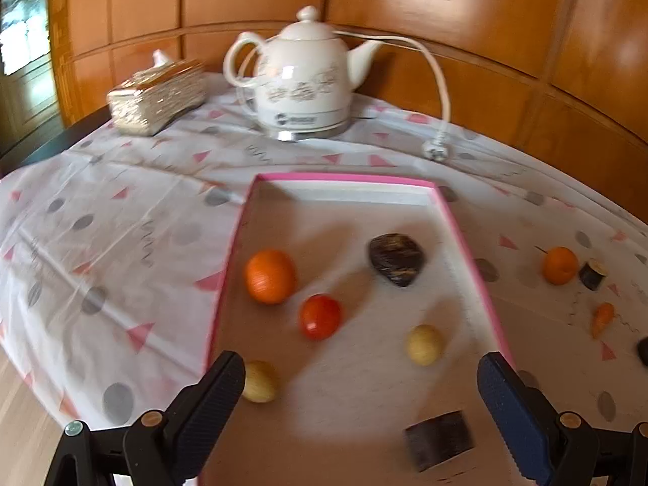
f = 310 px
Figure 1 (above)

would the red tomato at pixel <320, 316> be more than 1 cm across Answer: Yes.
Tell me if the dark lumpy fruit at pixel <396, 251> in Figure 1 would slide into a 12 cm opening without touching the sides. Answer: Yes.
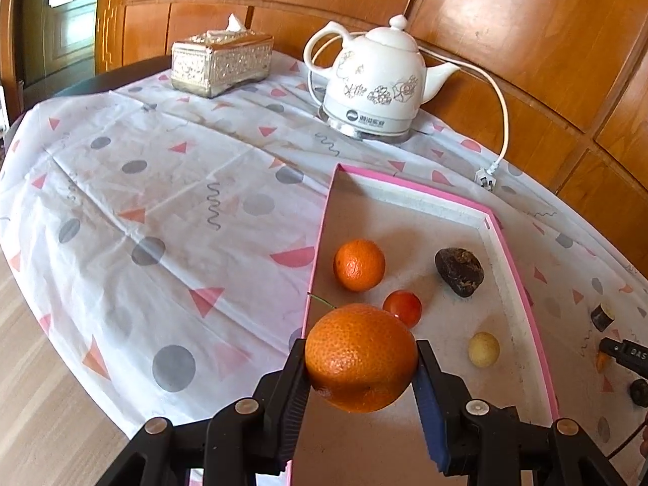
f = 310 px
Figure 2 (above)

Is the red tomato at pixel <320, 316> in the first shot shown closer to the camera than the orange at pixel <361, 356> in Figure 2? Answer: No.
